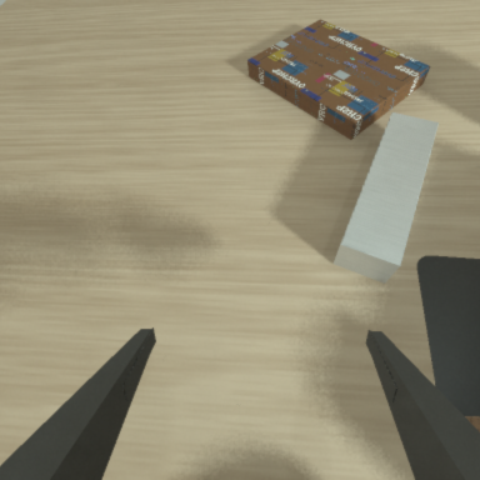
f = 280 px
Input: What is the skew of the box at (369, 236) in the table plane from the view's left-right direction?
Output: 62 degrees
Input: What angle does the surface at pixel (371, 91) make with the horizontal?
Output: 0 degrees
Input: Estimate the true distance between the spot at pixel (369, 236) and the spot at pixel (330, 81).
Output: 207 mm
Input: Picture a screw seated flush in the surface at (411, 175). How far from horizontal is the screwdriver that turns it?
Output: 90 degrees
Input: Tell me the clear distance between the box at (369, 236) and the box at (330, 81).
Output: 23 mm
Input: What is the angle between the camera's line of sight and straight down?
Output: 30 degrees
